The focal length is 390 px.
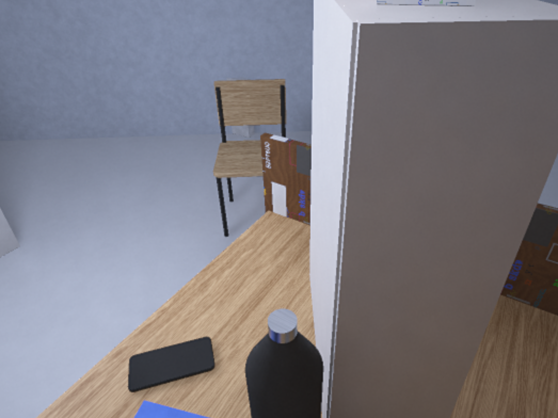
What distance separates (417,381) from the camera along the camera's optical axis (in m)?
0.494

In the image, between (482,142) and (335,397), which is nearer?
(482,142)

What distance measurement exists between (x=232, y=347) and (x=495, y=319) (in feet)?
1.687

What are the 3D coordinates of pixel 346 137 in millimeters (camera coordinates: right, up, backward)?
(53, 57, -306)

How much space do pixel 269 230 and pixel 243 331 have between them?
307 millimetres

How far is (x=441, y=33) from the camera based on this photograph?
9.98 inches

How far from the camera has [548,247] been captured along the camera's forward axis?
704 millimetres

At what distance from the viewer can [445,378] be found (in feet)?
1.608

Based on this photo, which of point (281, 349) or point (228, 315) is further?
point (228, 315)

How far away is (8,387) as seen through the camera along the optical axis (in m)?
1.706

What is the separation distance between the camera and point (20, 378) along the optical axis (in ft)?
5.706

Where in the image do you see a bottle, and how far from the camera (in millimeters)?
[285,387], 406 millimeters

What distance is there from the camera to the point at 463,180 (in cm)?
32.1

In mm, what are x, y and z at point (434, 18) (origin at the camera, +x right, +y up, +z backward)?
(106, 130, -259)

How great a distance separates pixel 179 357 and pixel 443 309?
0.489 metres

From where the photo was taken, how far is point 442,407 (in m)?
0.532

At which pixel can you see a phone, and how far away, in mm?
(170,364), 706 mm

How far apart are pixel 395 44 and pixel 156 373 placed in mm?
655
